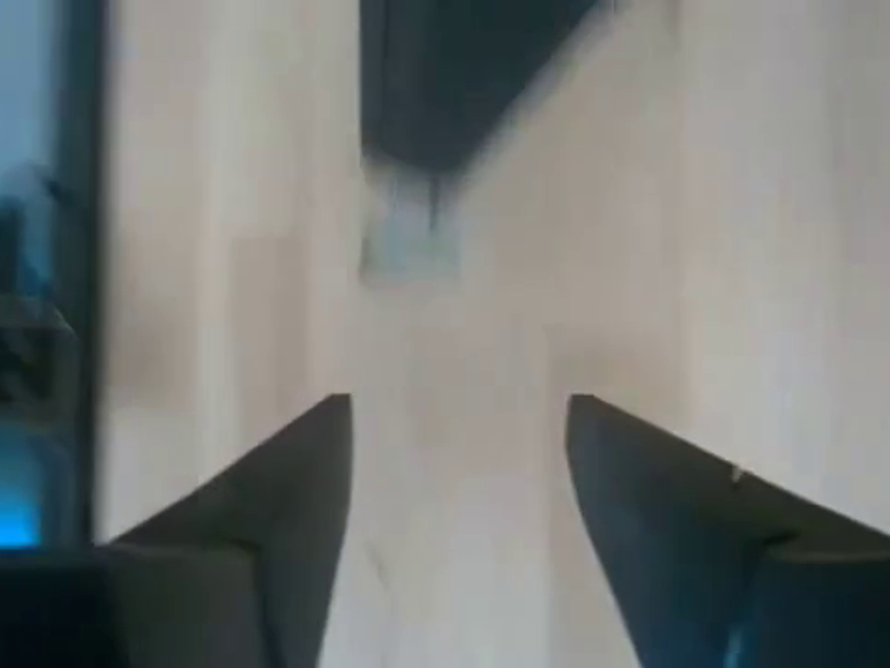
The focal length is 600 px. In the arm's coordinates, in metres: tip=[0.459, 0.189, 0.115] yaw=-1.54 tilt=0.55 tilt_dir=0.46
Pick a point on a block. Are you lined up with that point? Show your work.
Block: pixel (406, 242)
Where the gripper would land: (513, 422)
Offset right in the image ≈ -0.039 m
Offset up in the image ≈ 0.070 m
Image right, in the arm's axes = (cos(yaw), sin(yaw)) = (cos(-1.54), sin(-1.54)) = (0.031, -1.000)
Image up, in the arm's axes = (-sin(yaw), cos(yaw)) = (1.000, 0.031)
Move = offset right * image right + offset up * image up = -0.039 * (0.031, -1.000) + 0.070 * (1.000, 0.031) = (0.069, 0.041) m
New position = tip + move = (0.459, 0.189) + (0.069, 0.041) = (0.528, 0.230) m
Distance to move = sqrt(0.069^2 + 0.041^2) = 0.080 m
Lined up (within 0.02 m)? 0.080 >= 0.02, so no
